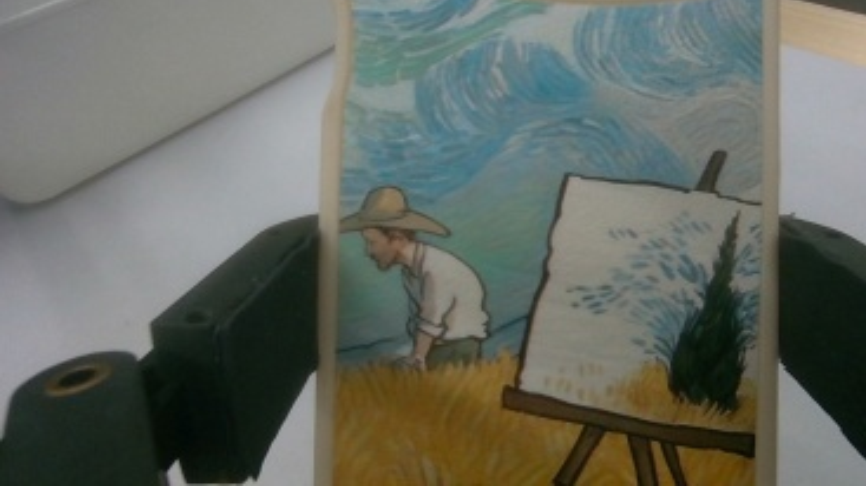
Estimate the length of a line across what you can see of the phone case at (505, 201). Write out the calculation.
Physical size ~ 7.0 cm
Edges: (321, 200), (774, 203)
Size in pixels = sqrt((774 - 321)**2 + (203 - 200)**2) = 453 px
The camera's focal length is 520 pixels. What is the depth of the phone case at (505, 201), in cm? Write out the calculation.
Distance from the camera = focal length * physical size / size in pixels = 520 * 7.0 / 453 = 8.0 cm
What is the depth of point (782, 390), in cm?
17.6
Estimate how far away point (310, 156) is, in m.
0.296
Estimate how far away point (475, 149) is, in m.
0.076
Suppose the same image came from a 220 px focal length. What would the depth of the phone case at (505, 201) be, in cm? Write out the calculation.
Distance from the camera = focal length * physical size / size in pixels = 220 * 7.0 / 453 = 3.4 cm
